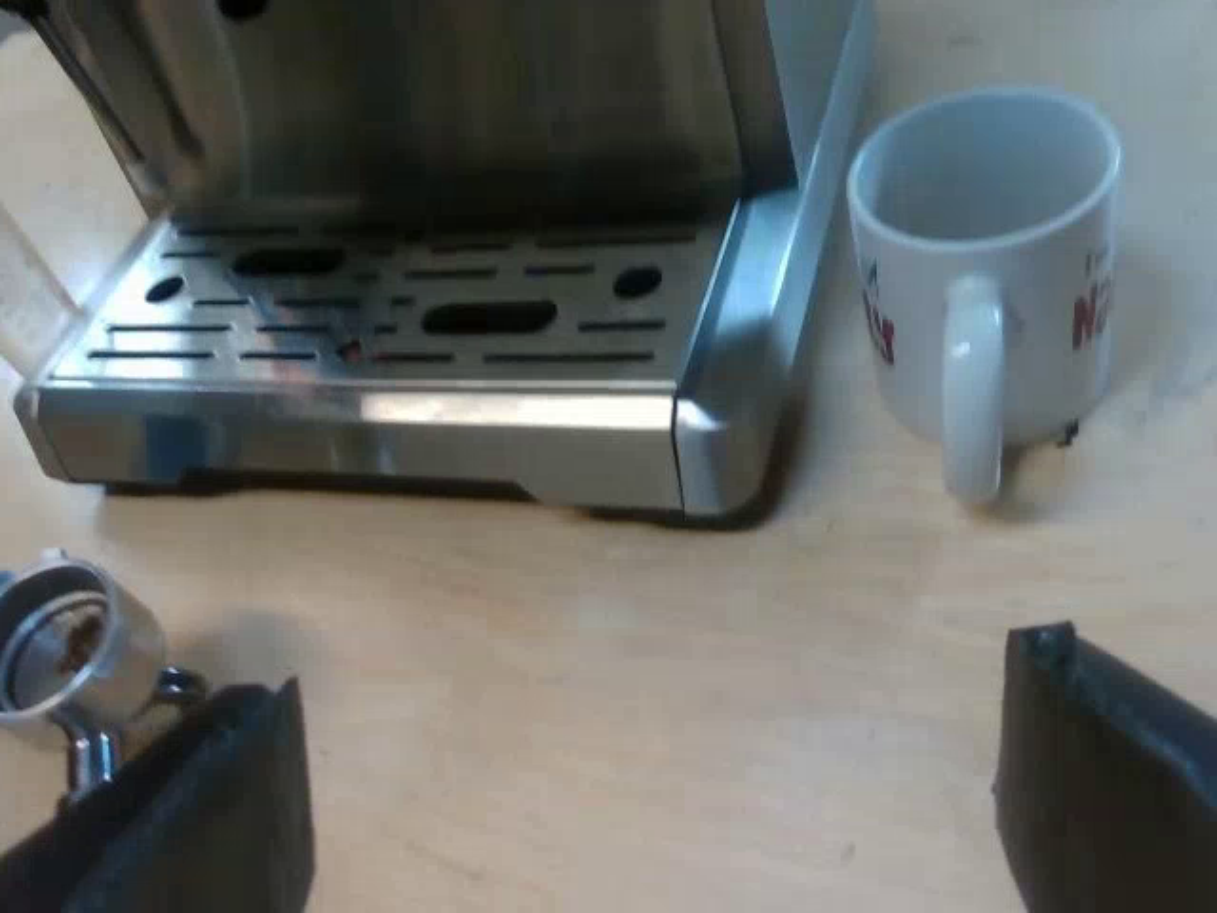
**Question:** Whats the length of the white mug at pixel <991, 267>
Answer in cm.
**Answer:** 13.9

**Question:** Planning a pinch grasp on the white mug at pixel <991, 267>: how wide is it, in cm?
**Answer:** 7.8

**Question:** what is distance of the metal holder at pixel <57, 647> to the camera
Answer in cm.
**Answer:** 39.7

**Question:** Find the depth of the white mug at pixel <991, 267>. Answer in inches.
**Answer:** 13.5

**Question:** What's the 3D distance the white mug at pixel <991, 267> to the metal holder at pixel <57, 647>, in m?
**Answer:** 0.328

